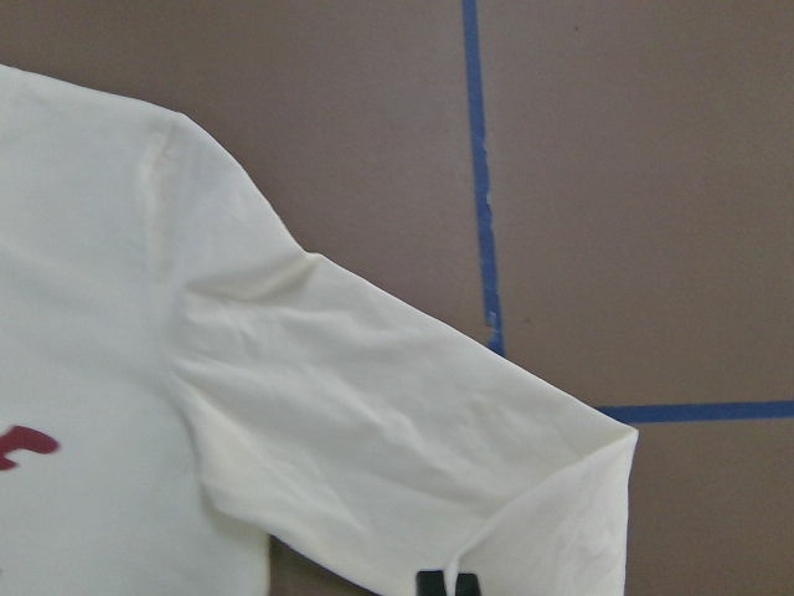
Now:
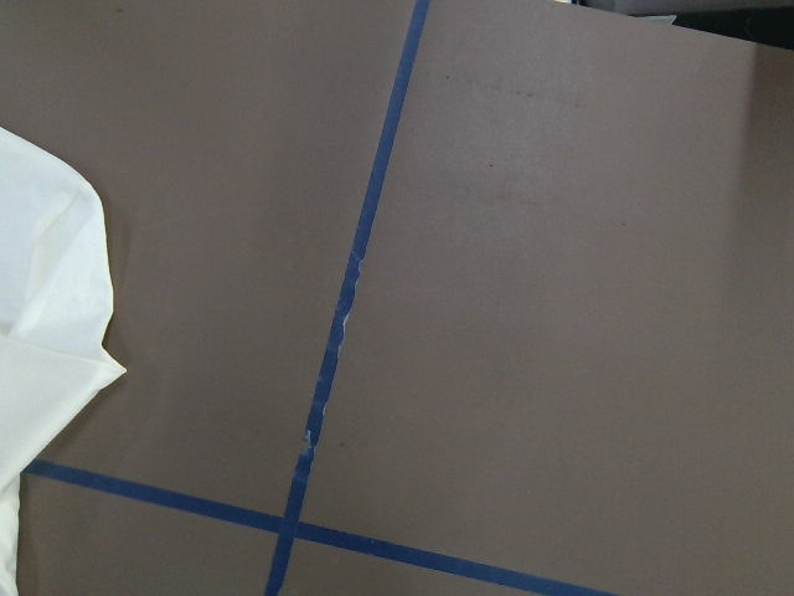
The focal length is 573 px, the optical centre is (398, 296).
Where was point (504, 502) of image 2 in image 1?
[706, 336]
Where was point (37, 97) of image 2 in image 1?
[101, 53]
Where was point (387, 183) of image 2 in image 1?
[488, 64]
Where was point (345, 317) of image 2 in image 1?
[488, 196]
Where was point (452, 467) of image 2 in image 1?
[644, 315]
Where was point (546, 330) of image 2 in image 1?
[687, 166]
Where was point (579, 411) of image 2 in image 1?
[745, 233]
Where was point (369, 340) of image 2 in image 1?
[520, 213]
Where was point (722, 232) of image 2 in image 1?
out of view
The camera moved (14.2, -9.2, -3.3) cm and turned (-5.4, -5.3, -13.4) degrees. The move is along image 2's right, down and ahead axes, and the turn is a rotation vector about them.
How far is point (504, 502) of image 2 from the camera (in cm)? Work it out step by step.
Match in image 1: (706, 336)
Lens distortion: small
Without the rotation = (706, 336) rotated by (5.4, 5.3, 13.4) degrees = (762, 363)
Parallax in x = 762 - 504 = 258 px
Pixels from centre = 762 - 398 = 364 px
Depth = (focal length * move right - pixels from centre * move ahead) / parallax = (573 * 14.2 - 364 * (-3.3)) / 258 = (8136.6 - (-1201.2)) / 258 = 9337.8 / 258 = 36.2 cm
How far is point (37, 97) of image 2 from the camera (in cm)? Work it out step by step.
Match in image 1: (101, 53)
Lens distortion: small
Without the rotation = (101, 53) rotated by (5.4, 5.3, 13.4) degrees = (222, -60)
Parallax in x = 222 - 37 = 185 px
Pixels from centre = 222 - 398 = -176 px
Depth = (focal length * move right - pixels from centre * move ahead) / parallax = (573 * 14.2 - (-176) * (-3.3)) / 185 = (8136.6 - 580.8) / 185 = 7555.8 / 185 = 40.8 cm
